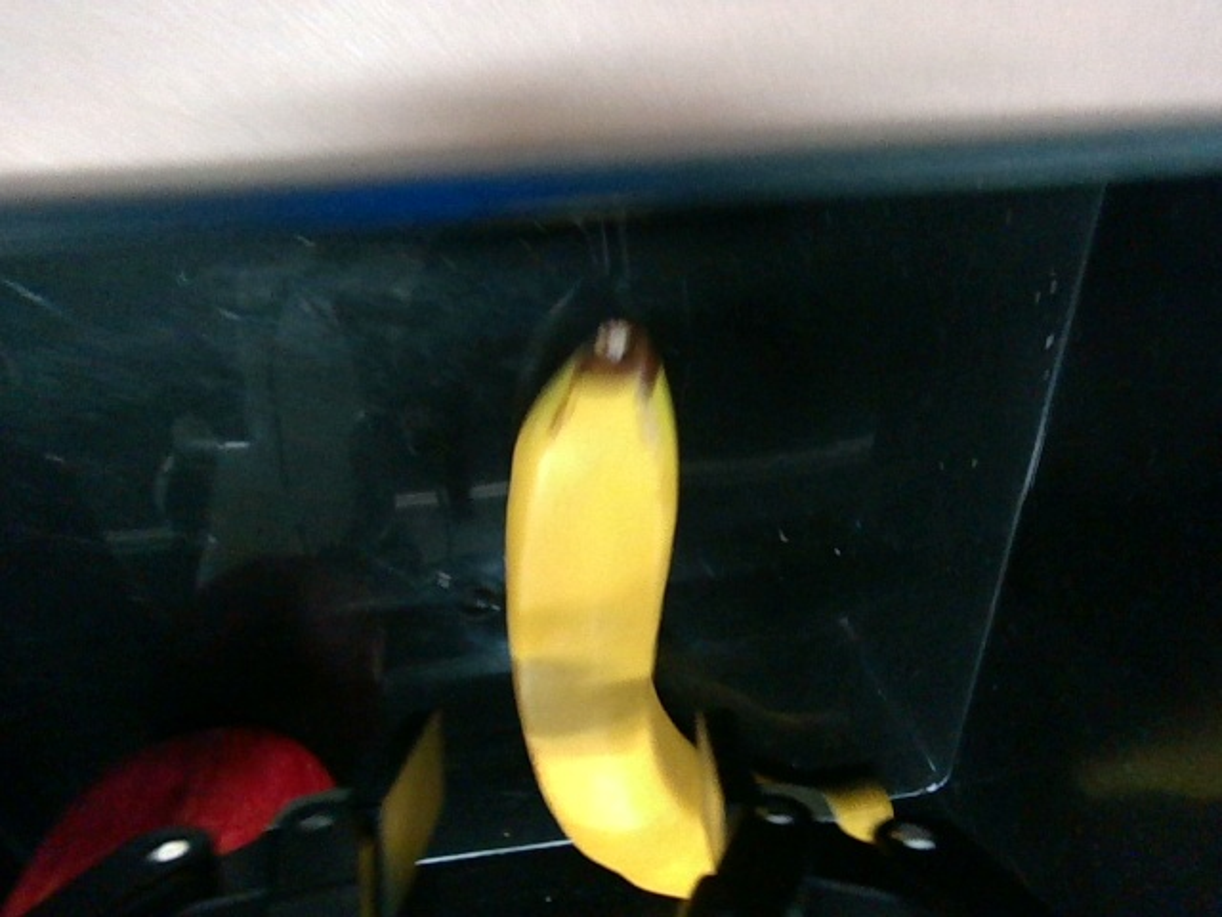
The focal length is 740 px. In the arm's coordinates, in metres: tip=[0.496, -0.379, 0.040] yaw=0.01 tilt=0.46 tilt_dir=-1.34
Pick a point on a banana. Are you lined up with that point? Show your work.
Banana: pixel (592, 614)
Spot straight below the gripper: (566, 689)
Gap right in the image ≈ 0.007 m
Gap up in the image ≈ 0.022 m
Image right, in the arm's axes = (cos(yaw), sin(yaw)) = (cos(0.01), sin(0.01)) = (1.000, 0.010)
Image up, in the arm's axes = (-sin(yaw), cos(yaw)) = (-0.010, 1.000)
Move = gap right · image right + gap up · image up = 0.007 · (1.000, 0.010) + 0.022 · (-0.010, 1.000) = (0.007, 0.022) m
New position = tip + move = (0.496, -0.379) + (0.007, 0.022) = (0.503, -0.357) m
Distance to move = √(0.007² + 0.022²) = 0.023 m
Lined up (within 0.02 m)? 0.023 ≥ 0.02, so no
